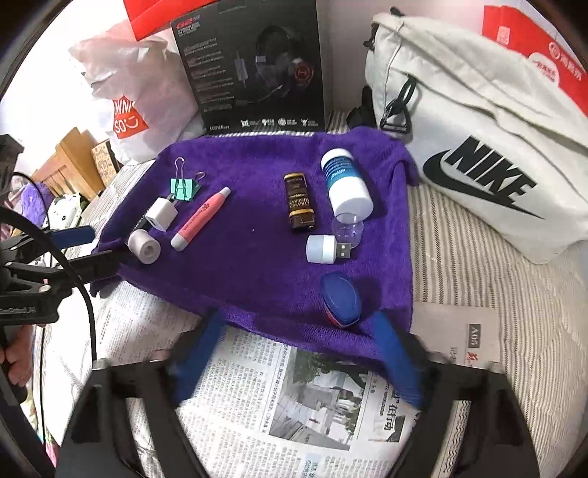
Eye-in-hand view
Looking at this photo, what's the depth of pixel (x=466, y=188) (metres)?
0.18 metres.
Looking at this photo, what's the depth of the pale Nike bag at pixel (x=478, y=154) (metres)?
0.15 metres.
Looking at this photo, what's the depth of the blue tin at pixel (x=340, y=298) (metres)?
0.14 metres.
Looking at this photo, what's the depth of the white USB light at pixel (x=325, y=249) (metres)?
0.17 metres.
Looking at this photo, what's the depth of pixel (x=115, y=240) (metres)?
0.21 metres.
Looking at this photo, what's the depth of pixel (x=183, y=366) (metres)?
0.07 metres.
